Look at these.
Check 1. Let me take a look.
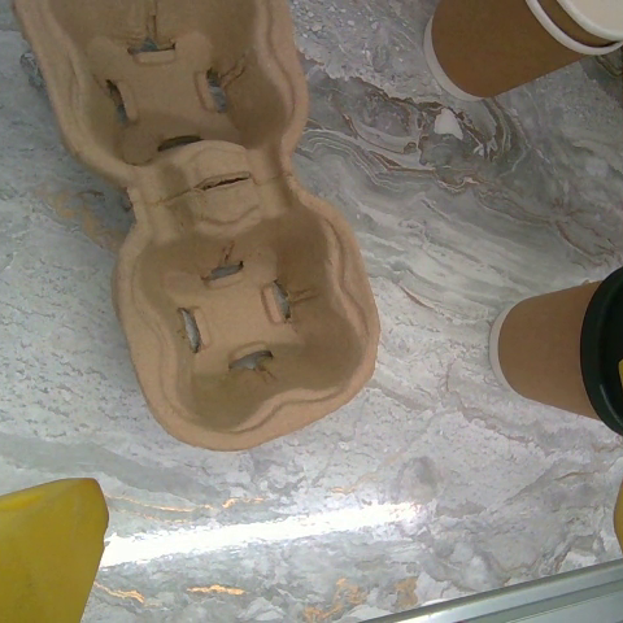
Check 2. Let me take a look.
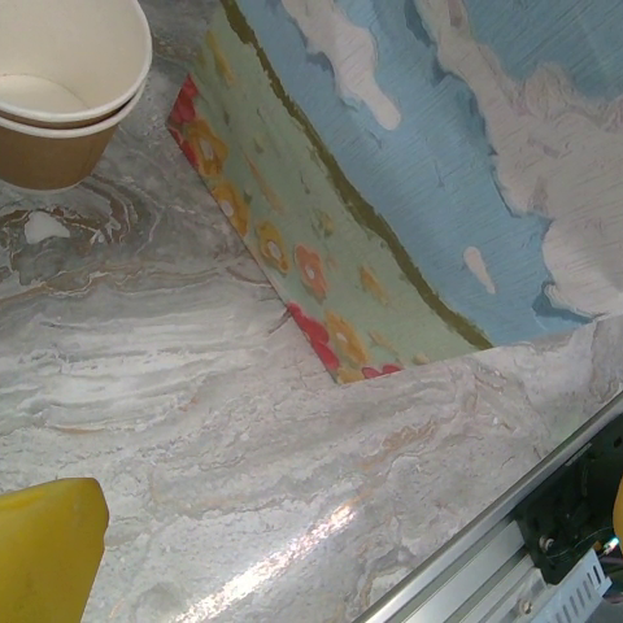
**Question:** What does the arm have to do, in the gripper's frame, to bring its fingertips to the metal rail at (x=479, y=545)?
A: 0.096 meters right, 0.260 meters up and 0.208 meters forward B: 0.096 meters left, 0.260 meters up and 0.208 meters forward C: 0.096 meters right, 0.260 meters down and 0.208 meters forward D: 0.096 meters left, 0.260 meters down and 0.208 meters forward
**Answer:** C: 0.096 meters right, 0.260 meters down and 0.208 meters forward

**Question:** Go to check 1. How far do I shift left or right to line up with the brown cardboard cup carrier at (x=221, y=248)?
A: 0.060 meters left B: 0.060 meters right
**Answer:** A: 0.060 meters left

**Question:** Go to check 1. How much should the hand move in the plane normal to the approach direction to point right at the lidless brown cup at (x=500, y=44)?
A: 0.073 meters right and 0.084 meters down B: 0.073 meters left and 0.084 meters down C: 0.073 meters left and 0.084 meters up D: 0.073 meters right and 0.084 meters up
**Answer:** D: 0.073 meters right and 0.084 meters up

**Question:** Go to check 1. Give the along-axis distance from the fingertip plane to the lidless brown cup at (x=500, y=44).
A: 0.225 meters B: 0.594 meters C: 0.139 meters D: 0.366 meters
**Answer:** A: 0.225 meters

